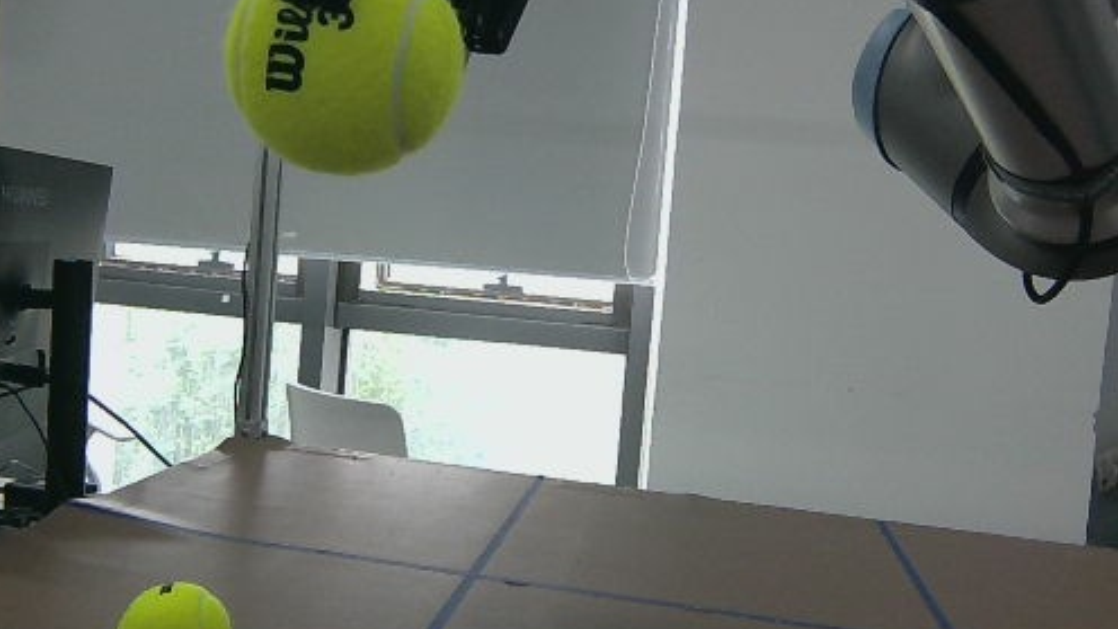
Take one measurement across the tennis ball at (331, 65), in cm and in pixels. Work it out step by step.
Real size ≈ 6.8 cm
Endpoints: (229, 82), (463, 45)
Apparent size = √((463 − 229)² + (82 − 45)²) = 237 px
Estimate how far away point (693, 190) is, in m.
2.391
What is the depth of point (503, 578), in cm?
90.2
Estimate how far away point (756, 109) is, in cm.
236.0
